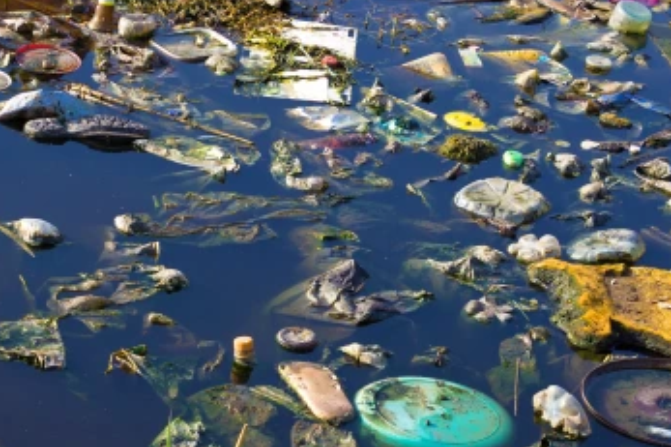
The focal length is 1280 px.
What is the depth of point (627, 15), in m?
8.656
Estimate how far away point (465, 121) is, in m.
7.223
